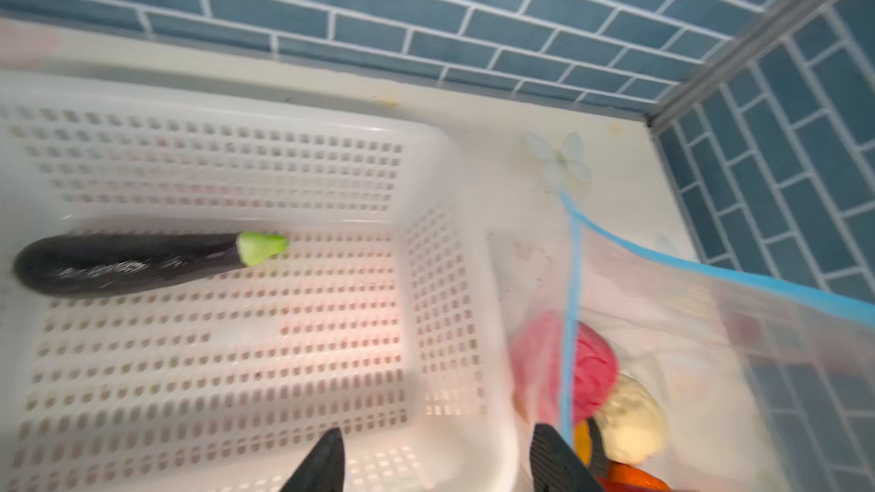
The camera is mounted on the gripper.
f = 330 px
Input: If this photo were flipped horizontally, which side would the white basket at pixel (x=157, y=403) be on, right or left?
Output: right
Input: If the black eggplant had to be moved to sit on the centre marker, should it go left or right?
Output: right
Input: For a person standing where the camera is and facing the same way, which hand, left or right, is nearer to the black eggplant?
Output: left
